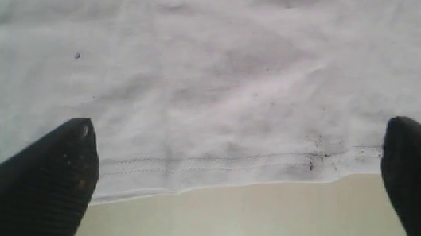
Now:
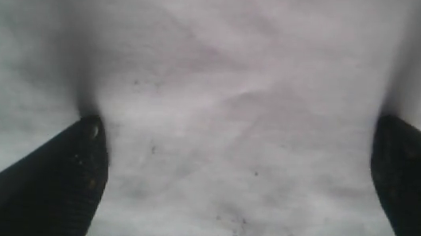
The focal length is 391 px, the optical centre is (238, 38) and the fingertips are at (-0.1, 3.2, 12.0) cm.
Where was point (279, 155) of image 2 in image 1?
[335, 98]
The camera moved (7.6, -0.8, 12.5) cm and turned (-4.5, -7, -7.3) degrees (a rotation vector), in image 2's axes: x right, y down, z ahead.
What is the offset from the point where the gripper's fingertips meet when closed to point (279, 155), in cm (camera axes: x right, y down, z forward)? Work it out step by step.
Match in image 1: (335, 98)
Lens distortion: small
With the camera's turn undone = (335, 98) rotated by (4.5, 7, 7.3) degrees = (379, 84)
Disparity in x = 379 - 279 = 100 px
Pixels from centre = 379 - 238 = 141 px
Depth = (focal length × move right - pixels from centre × move ahead) / disparity = (391 × 7.6 - 141 × 12.5) / 100 = (2971.6 - 1762.5) / 100 = 1209.1 / 100 = 12.1 cm
Right of the camera = (x - centre x) × depth / focal length = (279 - 238) × 12.1 / 391 = 1.3 cm
Down from the camera = (y - centre y) × depth / focal length = (155 - 38) × 12.1 / 391 = 3.6 cm
Offset = (right, down, depth) - fingertips = (1.3, 3.6, 12.1) - (-0.1, 3.2, 12.0) = (1.4, 0.4, 0.1) cm
Between the fingers? yes
